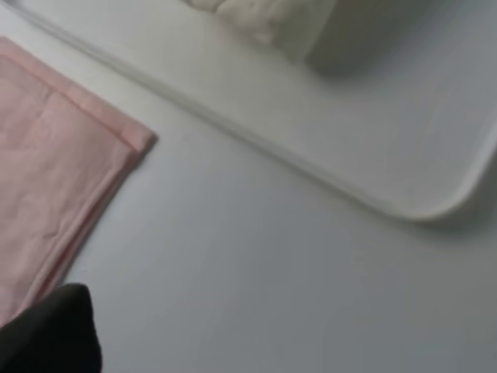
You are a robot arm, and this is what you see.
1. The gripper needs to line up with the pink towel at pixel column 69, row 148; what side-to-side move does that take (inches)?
left 5.3
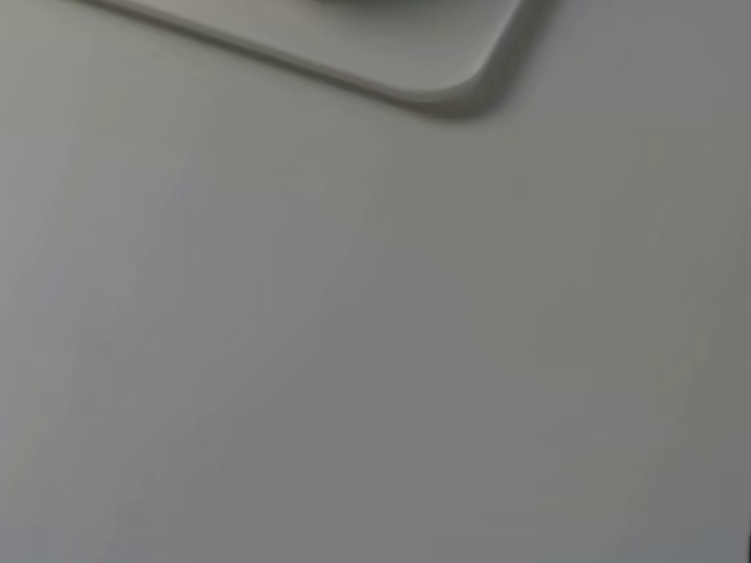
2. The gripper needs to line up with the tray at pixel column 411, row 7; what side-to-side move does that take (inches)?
right 2.1
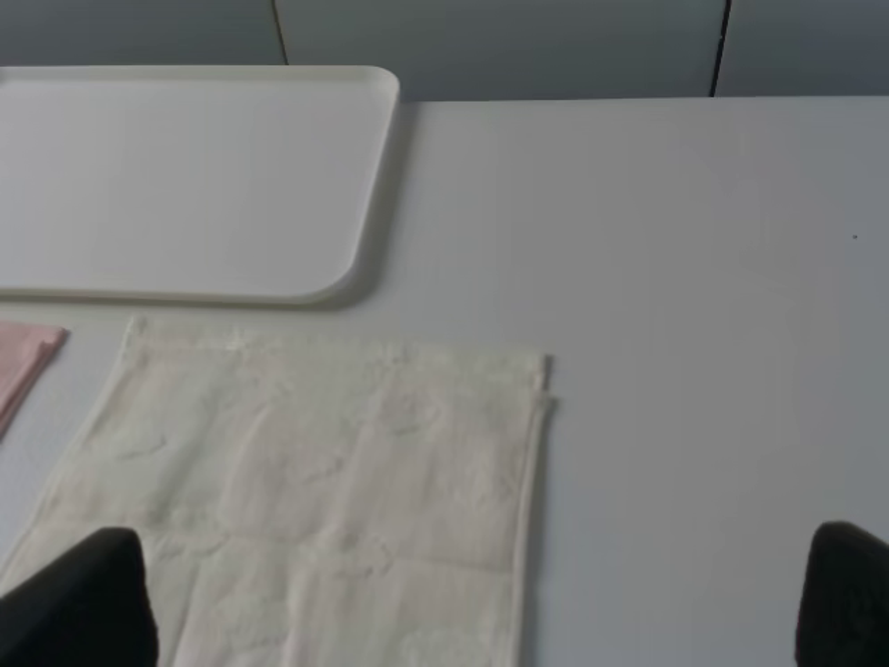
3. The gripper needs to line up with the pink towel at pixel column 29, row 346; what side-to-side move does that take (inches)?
left 9.0
